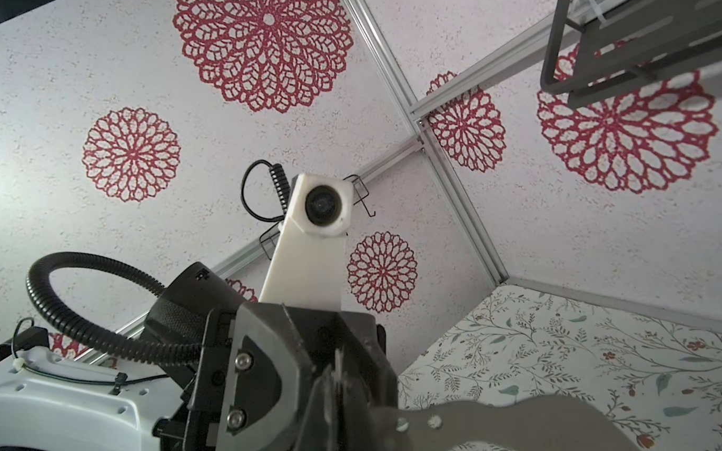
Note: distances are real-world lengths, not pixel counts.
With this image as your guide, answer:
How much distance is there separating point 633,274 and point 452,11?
0.50 meters

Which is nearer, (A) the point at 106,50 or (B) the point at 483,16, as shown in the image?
(B) the point at 483,16

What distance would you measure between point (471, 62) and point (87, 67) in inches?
27.85

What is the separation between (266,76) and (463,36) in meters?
0.40

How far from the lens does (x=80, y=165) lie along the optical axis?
24.28 inches

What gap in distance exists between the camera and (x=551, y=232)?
2.266 ft

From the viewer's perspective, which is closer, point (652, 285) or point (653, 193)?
point (653, 193)

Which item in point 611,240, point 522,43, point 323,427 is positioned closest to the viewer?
point 323,427

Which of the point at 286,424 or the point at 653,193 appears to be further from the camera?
the point at 653,193

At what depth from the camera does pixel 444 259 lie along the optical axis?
86.9 centimetres

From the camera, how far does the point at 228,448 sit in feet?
0.46

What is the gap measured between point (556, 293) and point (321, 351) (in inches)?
25.96

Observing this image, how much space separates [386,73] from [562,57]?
0.41 metres

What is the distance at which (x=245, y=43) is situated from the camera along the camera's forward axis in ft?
2.32

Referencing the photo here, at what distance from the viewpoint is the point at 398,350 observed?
83.2 centimetres

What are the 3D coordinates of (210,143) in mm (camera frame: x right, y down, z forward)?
(-307, -157, 690)

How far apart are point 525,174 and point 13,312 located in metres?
0.94

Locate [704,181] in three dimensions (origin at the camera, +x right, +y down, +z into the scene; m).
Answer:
(0.404, -0.050, 0.441)

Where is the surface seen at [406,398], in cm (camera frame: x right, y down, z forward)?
(8.1, 29.8, 68.6)

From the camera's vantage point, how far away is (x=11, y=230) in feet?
1.92

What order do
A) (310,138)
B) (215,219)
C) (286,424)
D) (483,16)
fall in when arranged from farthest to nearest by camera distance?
(310,138) → (215,219) → (483,16) → (286,424)

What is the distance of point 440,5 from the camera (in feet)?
1.98

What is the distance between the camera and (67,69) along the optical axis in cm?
60.2
